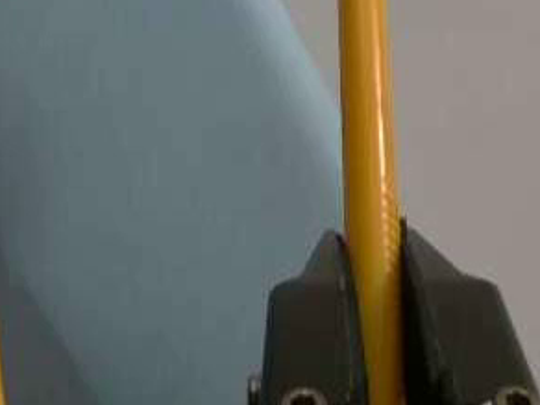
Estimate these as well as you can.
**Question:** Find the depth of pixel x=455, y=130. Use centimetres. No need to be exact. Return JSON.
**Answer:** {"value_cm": 70}

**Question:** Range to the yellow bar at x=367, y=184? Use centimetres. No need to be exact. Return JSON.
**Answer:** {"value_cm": 12}

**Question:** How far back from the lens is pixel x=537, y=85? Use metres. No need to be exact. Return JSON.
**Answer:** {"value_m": 0.68}

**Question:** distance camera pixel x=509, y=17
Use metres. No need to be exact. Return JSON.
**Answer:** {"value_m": 0.69}

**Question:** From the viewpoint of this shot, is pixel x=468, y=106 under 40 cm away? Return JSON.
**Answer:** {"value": false}

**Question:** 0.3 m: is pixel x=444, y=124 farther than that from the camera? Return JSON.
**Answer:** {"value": true}

